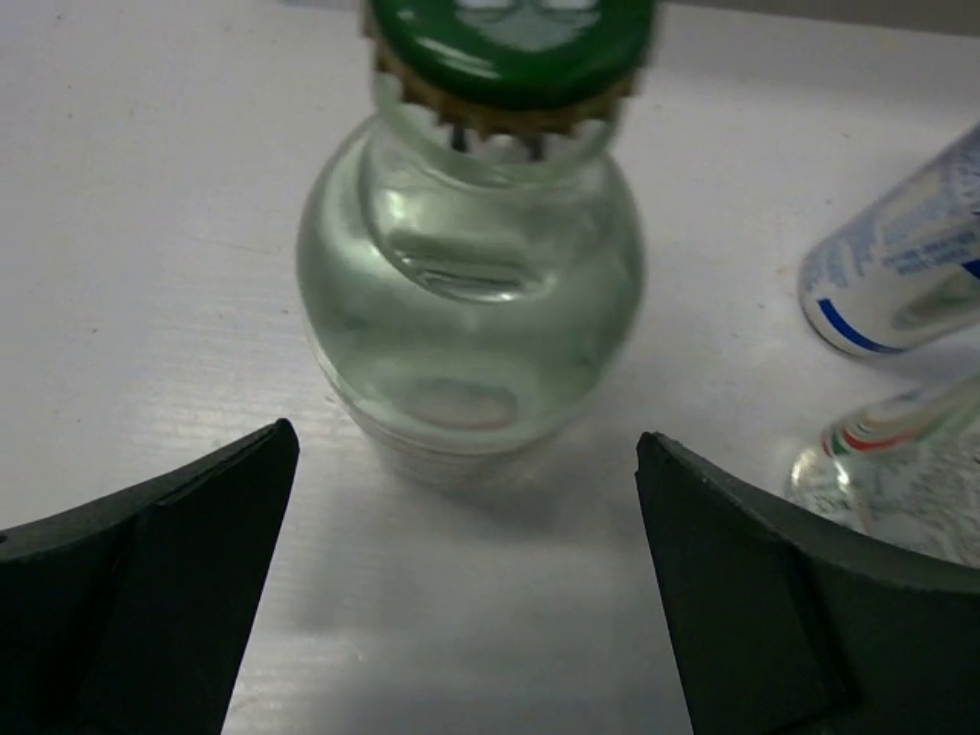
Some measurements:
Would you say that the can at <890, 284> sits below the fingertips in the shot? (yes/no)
no

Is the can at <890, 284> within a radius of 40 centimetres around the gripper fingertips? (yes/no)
yes

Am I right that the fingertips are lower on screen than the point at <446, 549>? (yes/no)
no

